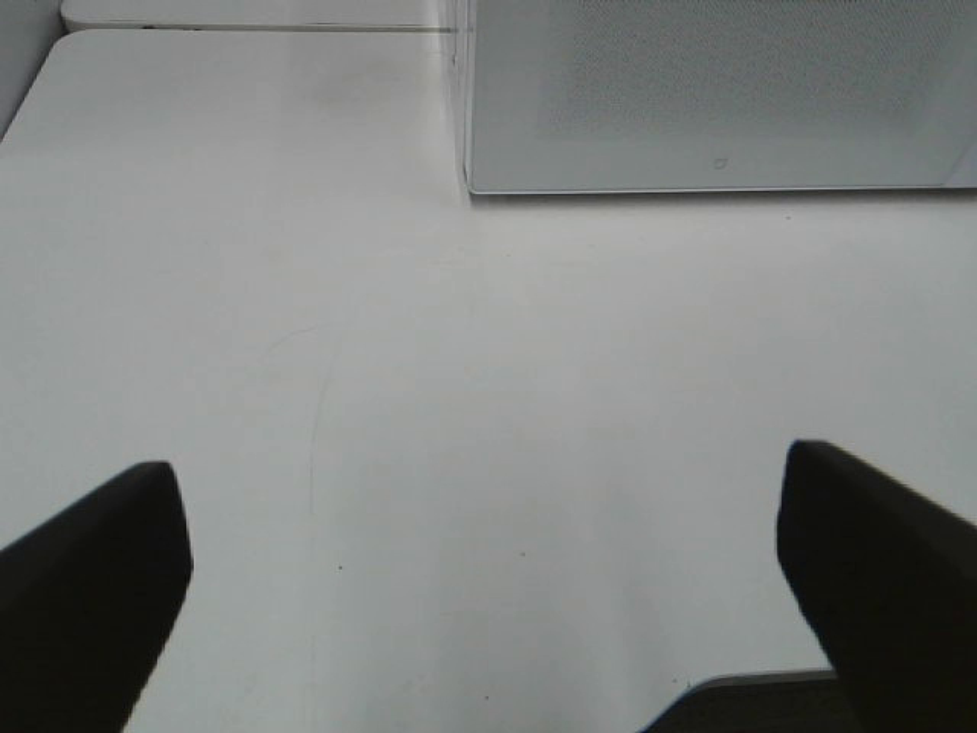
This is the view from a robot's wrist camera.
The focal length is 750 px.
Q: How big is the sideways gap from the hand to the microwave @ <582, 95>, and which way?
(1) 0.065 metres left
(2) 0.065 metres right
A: (2)
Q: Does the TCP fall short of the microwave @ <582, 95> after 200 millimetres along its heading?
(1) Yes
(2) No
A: (1)
